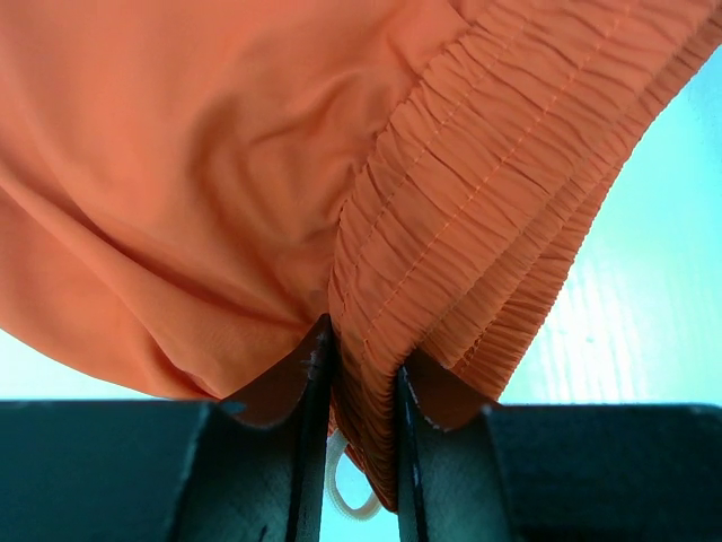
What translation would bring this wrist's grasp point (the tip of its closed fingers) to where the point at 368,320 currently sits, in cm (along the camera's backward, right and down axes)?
(3.2, 0.2, -0.8)

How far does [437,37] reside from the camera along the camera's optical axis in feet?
0.417

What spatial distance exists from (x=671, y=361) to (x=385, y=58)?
0.134 meters

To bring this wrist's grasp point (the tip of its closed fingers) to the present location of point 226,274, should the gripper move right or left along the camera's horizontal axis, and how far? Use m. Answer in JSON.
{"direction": "left", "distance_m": 0.045}

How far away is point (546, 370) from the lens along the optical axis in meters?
0.150

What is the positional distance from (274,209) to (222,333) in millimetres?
44

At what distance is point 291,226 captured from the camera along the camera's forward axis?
0.141m

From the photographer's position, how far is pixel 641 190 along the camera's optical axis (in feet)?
0.470

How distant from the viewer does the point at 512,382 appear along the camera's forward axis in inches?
6.03

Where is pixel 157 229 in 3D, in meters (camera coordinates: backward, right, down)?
(-0.137, -0.068, -0.017)

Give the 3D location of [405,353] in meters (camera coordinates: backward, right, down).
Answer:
(-0.106, 0.009, 0.017)

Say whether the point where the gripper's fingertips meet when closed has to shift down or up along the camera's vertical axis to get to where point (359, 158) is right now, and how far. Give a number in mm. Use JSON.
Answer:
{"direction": "up", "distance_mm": 57}

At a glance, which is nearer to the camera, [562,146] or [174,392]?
[562,146]

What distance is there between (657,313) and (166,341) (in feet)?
0.531

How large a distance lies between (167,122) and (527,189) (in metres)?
0.110

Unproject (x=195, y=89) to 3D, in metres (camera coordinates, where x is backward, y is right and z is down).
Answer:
(-0.133, -0.054, -0.061)

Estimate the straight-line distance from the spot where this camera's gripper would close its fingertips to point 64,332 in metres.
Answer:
0.108

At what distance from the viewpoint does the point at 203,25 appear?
13.4 cm

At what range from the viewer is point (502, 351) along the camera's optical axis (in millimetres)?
147

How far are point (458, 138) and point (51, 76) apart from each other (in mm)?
136

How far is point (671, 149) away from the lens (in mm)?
142

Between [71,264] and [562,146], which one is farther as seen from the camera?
[71,264]

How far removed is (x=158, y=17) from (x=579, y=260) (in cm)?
16.0

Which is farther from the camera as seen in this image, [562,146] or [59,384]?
[59,384]

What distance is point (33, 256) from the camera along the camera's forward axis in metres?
0.153
